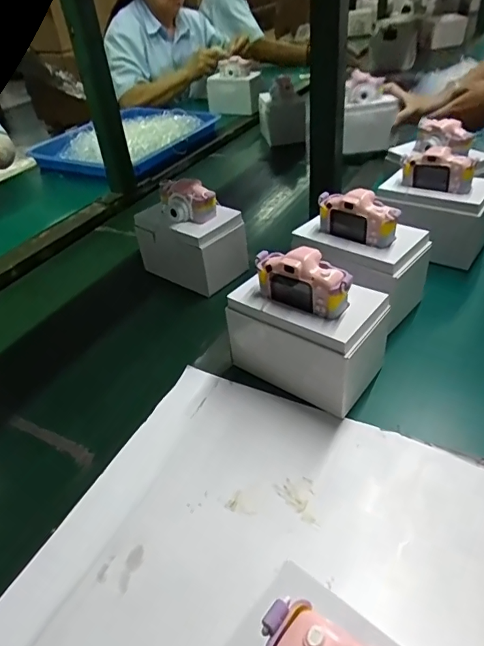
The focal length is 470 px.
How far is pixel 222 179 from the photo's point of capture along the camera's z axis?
122.0 cm

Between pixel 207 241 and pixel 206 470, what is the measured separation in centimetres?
32.0

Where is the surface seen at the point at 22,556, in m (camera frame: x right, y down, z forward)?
(-0.256, 0.272, 0.547)

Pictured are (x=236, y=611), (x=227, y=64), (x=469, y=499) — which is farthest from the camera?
(x=227, y=64)

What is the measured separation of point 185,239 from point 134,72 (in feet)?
3.682

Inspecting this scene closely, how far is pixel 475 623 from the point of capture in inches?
12.66

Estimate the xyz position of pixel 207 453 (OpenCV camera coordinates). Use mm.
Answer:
(-33, 125, 450)

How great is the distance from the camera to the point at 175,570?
363 millimetres

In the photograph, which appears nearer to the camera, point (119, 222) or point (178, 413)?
point (178, 413)

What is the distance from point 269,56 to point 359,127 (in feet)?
3.613

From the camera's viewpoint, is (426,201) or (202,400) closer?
(202,400)

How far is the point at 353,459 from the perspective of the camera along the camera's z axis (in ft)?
1.399

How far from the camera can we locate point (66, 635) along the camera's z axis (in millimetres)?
337

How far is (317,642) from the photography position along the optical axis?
0.661 ft

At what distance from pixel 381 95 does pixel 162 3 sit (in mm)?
869

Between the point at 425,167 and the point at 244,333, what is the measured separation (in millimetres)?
338

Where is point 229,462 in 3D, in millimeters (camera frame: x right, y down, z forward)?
(-11, 131, 440)

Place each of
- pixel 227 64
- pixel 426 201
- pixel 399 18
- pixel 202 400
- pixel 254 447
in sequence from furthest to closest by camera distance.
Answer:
1. pixel 399 18
2. pixel 227 64
3. pixel 426 201
4. pixel 202 400
5. pixel 254 447

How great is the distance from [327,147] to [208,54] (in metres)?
0.917

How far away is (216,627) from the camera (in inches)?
13.02

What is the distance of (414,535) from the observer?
37.1 cm

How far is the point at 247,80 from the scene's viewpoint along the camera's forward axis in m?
1.319

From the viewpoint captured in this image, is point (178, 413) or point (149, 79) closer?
point (178, 413)
